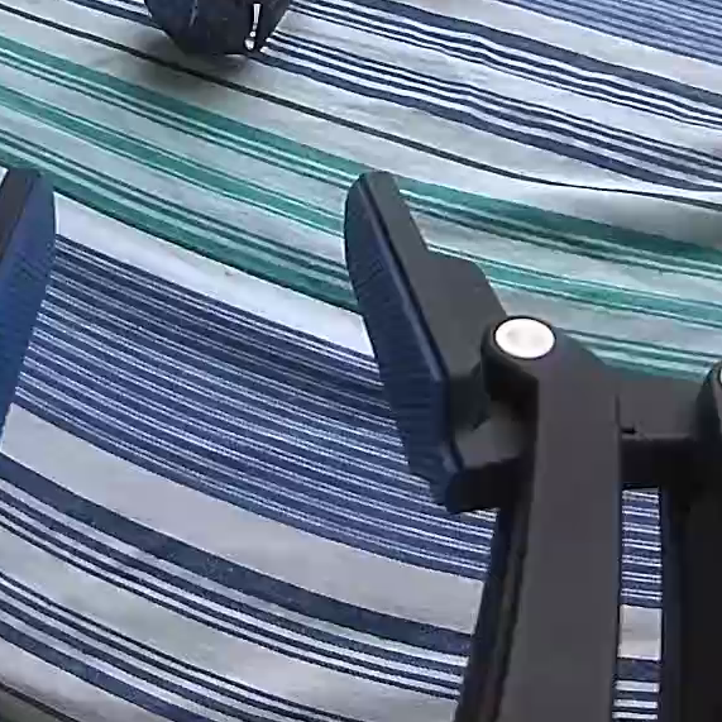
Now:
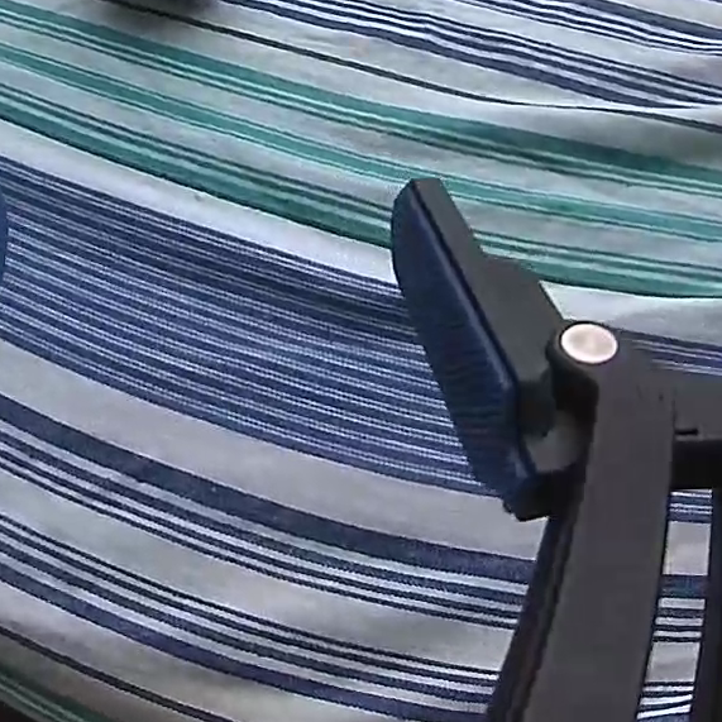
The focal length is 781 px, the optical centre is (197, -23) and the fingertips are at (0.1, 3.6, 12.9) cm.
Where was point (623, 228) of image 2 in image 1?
[653, 317]
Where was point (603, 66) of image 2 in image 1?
[643, 144]
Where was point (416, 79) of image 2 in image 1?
[454, 154]
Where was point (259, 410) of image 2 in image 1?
[280, 493]
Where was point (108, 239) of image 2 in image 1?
[134, 313]
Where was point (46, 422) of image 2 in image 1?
[67, 496]
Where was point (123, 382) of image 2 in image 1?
[145, 459]
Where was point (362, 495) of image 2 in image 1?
[379, 580]
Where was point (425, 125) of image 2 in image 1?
[461, 205]
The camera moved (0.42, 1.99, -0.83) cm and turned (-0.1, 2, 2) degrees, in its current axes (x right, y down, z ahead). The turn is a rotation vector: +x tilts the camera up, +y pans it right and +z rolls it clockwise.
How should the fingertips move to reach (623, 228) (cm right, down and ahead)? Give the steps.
Same point in image 1: (653, 317)
Lens distortion: too large to triangulate
Depth: about 19.4 cm
Right of the camera: about 12.4 cm
Down from the camera: about 7.3 cm
From the fingertips = (right, down, depth) - fingertips = (12.4, 7.3, 19.4) - (0.1, 3.6, 12.9) = (12.3, 3.7, 6.5) cm
Between the fingers? no
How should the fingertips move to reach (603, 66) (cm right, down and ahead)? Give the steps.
Same point in image 1: (643, 144)
Lens distortion: too large to triangulate
Depth: about 23.8 cm
Right of the camera: about 13.8 cm
Down from the camera: about 3.0 cm
From the fingertips = (right, down, depth) - fingertips = (13.8, 3.0, 23.8) - (0.1, 3.6, 12.9) = (13.7, -0.6, 10.9) cm
Between the fingers? no
